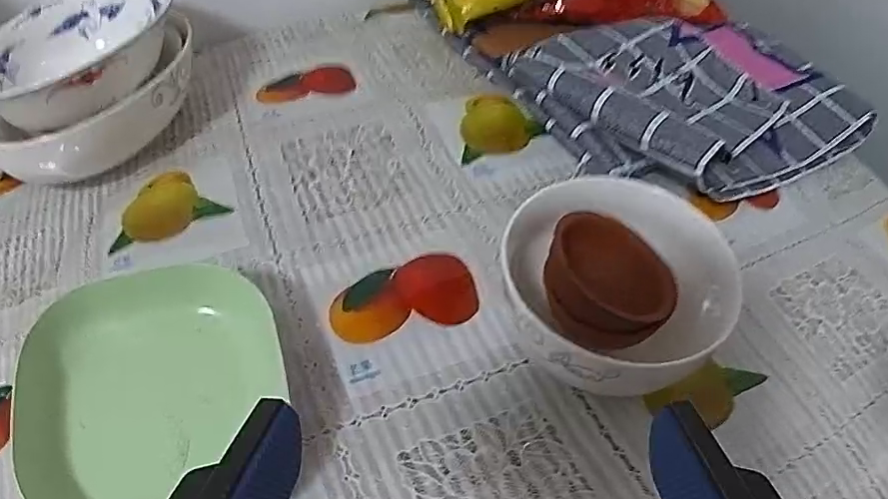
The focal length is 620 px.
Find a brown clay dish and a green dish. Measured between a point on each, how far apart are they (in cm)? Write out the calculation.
Brown clay dish: pixel (604, 275), depth ≈ 30.4 cm
Green dish: pixel (138, 379), depth ≈ 27.8 cm
Offset across the image ≈ 24.5 cm
Depth offset = 30.4 - 27.8 = 2.6 cm
Total distance = √(offset across the image² + depth offset²) = √(24.5² + 2.6²) = 24.6 cm
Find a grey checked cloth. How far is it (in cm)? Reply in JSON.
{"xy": [726, 109], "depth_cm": 44.3}
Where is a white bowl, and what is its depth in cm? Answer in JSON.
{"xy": [682, 236], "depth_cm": 32.2}
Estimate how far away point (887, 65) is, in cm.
50.7
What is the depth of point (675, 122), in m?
0.37
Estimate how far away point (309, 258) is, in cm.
35.7
